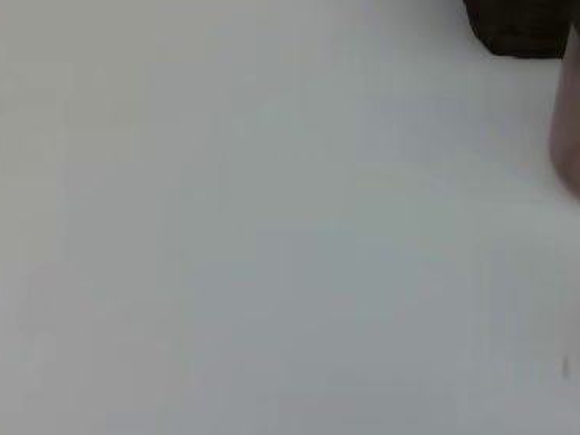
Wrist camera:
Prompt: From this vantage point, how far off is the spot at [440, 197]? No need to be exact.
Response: 47cm

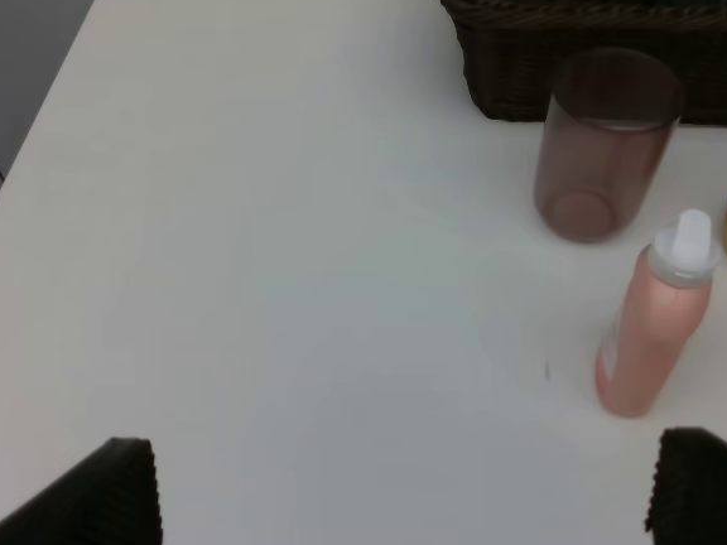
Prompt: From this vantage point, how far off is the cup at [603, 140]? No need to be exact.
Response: 39cm

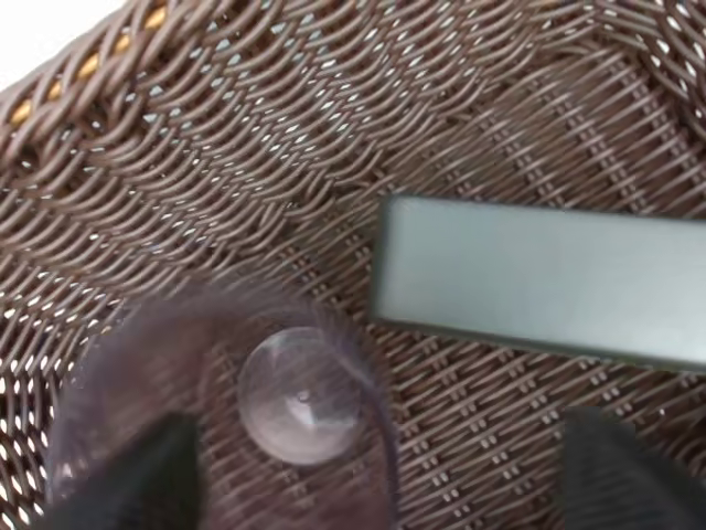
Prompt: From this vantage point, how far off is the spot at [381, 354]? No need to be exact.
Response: 25cm

